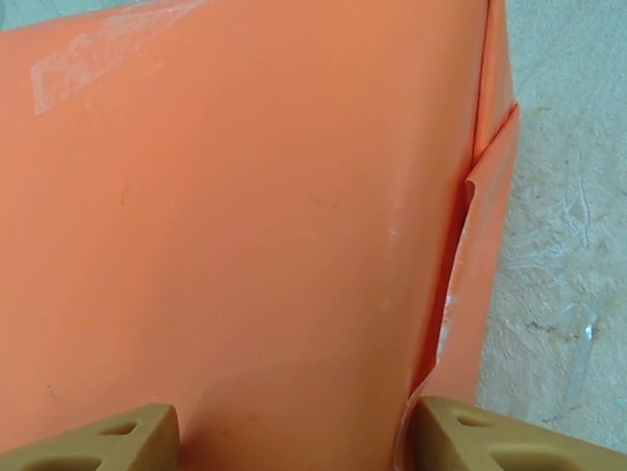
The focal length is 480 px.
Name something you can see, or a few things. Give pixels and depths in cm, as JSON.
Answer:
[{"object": "paper", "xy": [208, 201], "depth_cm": 10.0}]

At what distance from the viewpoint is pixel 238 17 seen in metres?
0.10

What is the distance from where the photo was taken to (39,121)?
5.08 inches

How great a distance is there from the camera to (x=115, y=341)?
103 mm

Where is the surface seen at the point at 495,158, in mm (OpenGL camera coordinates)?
(38, 16, -103)

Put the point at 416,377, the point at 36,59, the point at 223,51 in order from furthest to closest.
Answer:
the point at 36,59
the point at 223,51
the point at 416,377

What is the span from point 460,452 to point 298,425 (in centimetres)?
2.6

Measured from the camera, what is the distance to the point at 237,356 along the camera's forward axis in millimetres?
89

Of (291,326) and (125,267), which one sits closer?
(291,326)

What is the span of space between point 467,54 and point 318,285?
0.162ft

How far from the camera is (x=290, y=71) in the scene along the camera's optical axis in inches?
3.79

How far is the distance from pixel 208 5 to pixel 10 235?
0.263 ft

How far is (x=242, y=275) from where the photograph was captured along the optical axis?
9.2 centimetres

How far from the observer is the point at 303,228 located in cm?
8.8

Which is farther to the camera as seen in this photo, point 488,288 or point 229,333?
point 488,288

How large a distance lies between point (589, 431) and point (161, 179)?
123 mm

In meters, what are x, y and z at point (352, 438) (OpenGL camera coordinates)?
(0.006, -0.033, -0.077)

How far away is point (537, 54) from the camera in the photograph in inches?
5.95
